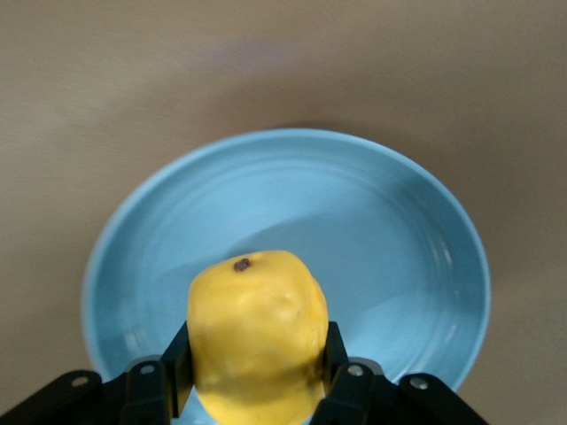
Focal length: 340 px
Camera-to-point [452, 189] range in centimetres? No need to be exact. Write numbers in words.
Eighteen centimetres
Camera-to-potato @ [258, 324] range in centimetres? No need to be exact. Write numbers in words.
Twelve centimetres
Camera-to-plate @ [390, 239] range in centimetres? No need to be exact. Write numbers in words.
Eighteen centimetres
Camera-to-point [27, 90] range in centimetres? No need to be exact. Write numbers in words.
Fifteen centimetres
